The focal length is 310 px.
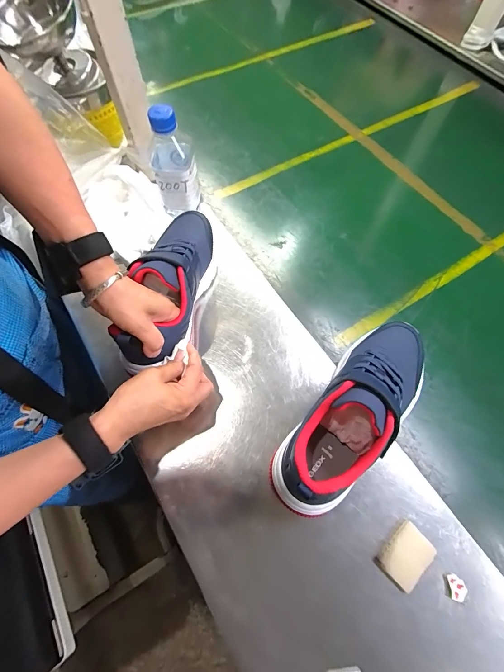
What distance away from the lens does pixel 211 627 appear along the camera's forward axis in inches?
33.30

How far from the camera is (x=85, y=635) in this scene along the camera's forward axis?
83.8 cm

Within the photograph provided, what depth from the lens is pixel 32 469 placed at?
256mm

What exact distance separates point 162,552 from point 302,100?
1.161 meters

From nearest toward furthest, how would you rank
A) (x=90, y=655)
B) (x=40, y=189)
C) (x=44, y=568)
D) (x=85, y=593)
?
(x=40, y=189)
(x=44, y=568)
(x=85, y=593)
(x=90, y=655)

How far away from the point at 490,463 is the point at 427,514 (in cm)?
12.5

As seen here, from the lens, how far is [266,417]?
15.43 inches

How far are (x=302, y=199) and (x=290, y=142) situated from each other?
153mm

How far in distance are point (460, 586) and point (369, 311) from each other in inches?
13.24

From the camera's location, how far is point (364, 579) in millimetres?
324

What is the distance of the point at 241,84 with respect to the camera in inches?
28.57

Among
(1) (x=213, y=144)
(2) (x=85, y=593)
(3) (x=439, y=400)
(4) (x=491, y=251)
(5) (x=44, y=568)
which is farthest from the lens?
(2) (x=85, y=593)

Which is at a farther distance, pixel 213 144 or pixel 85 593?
pixel 85 593

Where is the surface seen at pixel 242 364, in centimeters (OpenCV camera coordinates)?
(-1.2, 3.8, 41.9)

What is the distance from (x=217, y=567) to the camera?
329mm

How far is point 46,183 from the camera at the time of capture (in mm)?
267

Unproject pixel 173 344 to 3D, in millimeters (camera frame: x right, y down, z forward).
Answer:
(-92, 10, 367)

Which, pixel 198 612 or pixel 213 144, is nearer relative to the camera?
pixel 213 144

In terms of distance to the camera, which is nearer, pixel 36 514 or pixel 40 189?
pixel 40 189

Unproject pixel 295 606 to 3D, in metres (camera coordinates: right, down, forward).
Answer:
(0.043, 0.270, 0.313)

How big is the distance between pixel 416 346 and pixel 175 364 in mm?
283

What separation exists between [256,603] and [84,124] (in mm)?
651

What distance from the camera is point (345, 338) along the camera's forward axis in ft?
1.517
